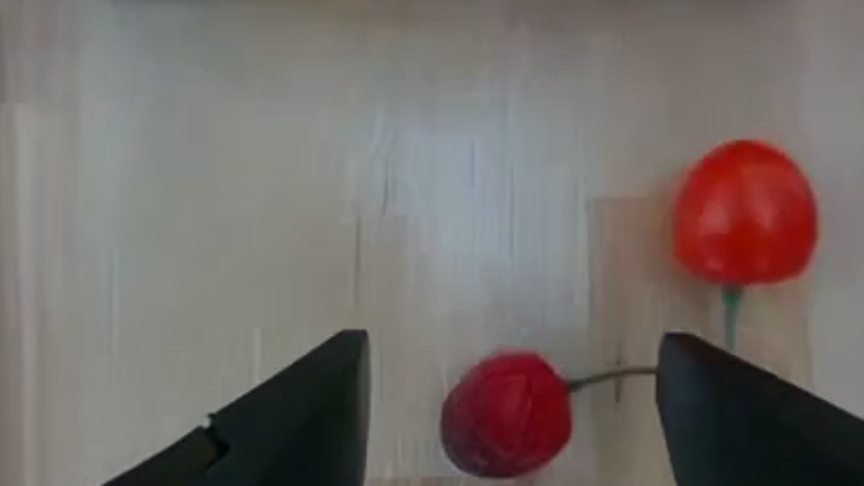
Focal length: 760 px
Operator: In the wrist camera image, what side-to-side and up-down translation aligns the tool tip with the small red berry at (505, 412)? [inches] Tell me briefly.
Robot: Approximately 0.0 in to the left and 0.4 in down.
